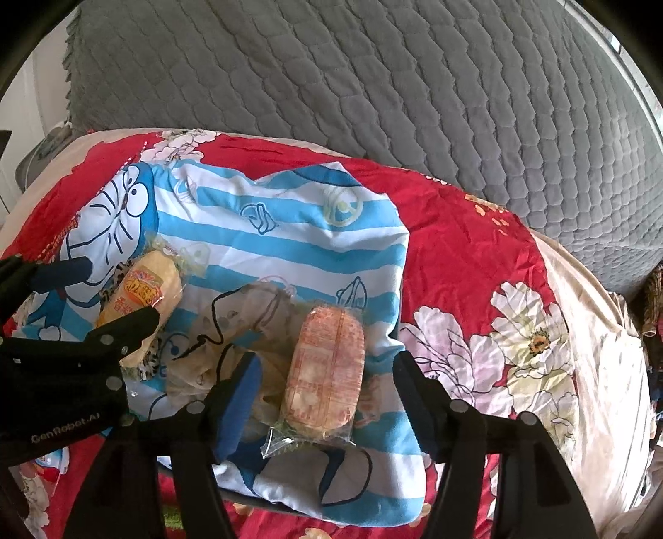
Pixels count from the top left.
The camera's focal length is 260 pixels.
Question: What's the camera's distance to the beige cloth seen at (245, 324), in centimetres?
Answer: around 14.2 centimetres

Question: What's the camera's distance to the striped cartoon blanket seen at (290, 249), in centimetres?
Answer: around 21.7 centimetres

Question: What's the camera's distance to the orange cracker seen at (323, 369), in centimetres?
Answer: around 12.6 centimetres

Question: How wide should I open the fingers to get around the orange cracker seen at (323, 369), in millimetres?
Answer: around 38 millimetres

